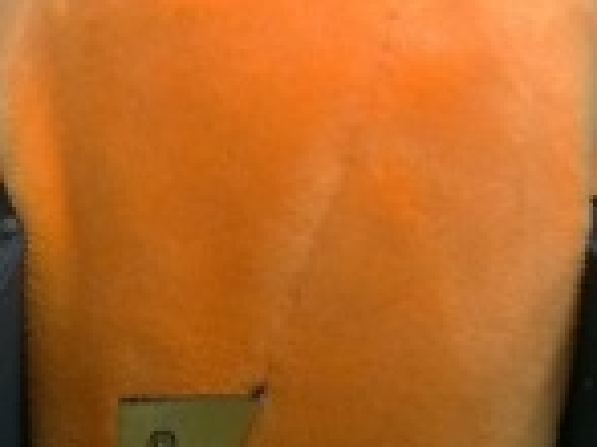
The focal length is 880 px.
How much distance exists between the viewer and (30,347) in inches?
3.13

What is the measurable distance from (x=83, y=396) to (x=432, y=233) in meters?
0.034

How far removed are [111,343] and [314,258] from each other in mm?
19

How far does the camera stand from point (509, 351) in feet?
0.263

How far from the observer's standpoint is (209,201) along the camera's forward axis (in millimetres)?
76

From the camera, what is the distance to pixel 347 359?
0.254ft

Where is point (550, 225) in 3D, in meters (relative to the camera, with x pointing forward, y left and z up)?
(0.081, -0.022, 0.000)

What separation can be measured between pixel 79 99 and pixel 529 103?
0.133 feet

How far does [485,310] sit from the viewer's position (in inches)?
3.12

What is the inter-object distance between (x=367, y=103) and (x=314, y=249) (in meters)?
0.013

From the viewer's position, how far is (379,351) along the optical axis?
0.255 ft

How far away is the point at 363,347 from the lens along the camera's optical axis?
0.078 m

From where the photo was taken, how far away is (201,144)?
0.076 metres

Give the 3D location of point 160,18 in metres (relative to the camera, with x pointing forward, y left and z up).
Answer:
(0.077, 0.012, 0.018)

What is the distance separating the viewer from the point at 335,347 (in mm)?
77

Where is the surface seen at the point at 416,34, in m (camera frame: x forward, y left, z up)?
(0.079, -0.010, 0.017)

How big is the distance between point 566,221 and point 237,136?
0.031m

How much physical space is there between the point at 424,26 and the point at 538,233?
2.1 cm
